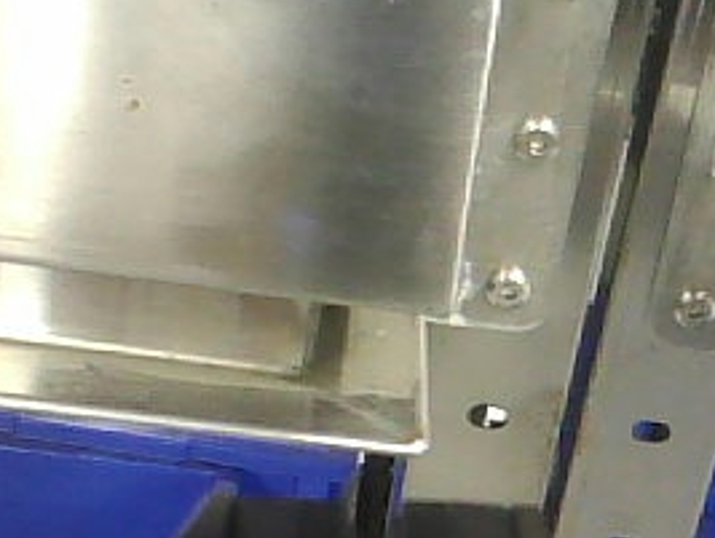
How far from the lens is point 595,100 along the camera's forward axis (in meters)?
0.379

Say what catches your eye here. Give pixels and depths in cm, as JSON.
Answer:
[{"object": "steel shelf beam", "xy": [1, 129], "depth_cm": 24.5}]

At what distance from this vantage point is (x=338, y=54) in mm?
244

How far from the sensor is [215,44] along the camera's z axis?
0.242 meters

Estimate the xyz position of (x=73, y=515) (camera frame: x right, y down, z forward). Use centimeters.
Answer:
(-19.0, 16.5, 87.8)

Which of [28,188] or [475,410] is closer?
[28,188]

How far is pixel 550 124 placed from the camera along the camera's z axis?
376 mm

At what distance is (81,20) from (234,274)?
0.055 metres

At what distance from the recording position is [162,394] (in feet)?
0.895

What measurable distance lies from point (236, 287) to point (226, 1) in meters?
0.055

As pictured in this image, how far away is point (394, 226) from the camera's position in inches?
10.04

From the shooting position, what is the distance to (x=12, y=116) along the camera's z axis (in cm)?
24.4

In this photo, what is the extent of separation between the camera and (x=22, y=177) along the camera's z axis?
0.248 meters

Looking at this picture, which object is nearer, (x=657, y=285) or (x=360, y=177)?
(x=360, y=177)

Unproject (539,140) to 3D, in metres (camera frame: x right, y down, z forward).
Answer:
(0.052, -0.037, 0.378)

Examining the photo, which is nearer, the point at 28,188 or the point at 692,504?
the point at 28,188

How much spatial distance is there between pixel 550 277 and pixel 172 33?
7.34 inches
